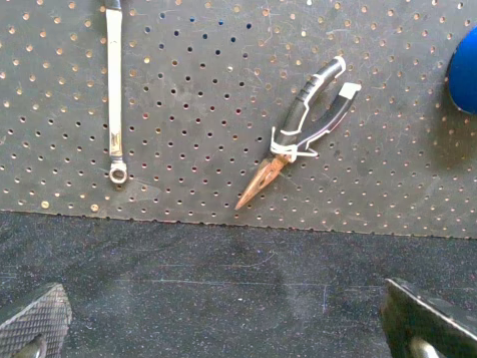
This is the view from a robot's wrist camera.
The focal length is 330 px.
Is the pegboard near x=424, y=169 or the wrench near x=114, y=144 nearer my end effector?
the wrench
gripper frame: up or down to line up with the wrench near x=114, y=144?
down
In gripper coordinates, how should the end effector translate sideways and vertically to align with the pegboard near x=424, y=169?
right 22.8 cm, down 7.5 cm
